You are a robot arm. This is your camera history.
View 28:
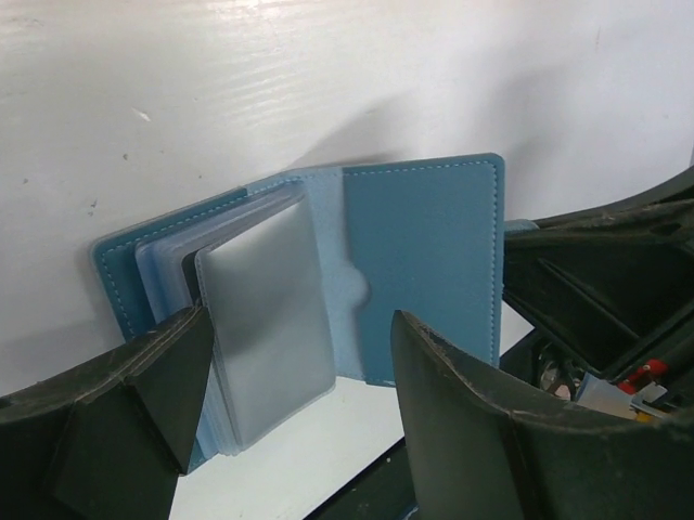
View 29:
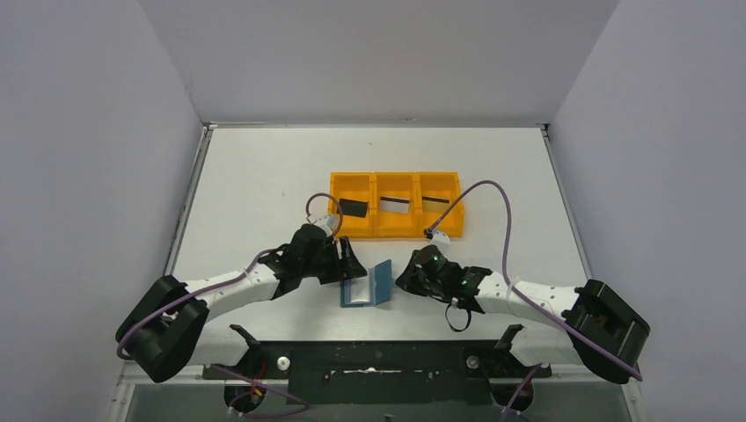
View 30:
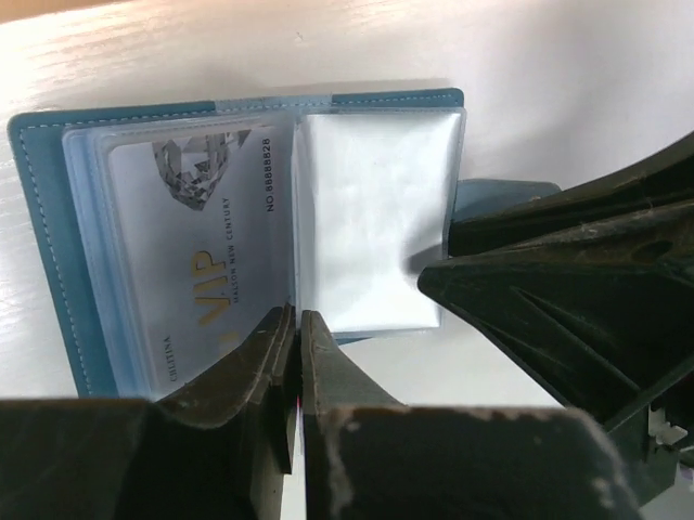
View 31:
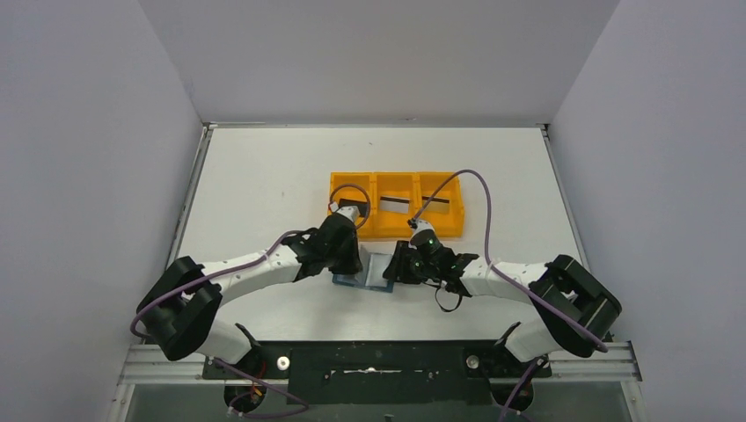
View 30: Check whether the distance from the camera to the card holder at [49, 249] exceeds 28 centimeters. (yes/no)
no
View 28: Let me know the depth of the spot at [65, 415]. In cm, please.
6.4 centimeters
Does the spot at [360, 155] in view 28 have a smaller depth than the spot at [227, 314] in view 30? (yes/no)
no
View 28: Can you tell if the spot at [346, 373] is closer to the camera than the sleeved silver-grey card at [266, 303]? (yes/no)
no
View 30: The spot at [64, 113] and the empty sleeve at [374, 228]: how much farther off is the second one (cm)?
4.1 centimeters
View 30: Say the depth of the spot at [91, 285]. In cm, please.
15.0 centimeters
